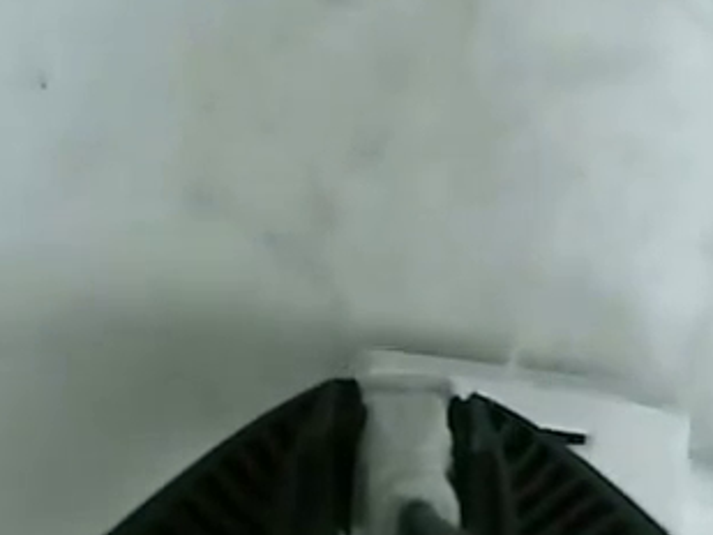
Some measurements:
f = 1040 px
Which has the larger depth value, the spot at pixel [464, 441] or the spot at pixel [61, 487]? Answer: The spot at pixel [61, 487].
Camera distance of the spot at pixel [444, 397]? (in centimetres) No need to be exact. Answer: 13 centimeters.
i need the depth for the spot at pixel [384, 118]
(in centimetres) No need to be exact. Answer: 16 centimeters.
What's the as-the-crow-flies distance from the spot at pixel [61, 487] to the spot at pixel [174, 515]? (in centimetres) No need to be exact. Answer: 6 centimeters.
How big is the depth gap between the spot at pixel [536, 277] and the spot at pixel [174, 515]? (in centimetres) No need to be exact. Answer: 5 centimeters.
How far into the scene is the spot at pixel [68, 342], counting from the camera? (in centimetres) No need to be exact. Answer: 16 centimeters.
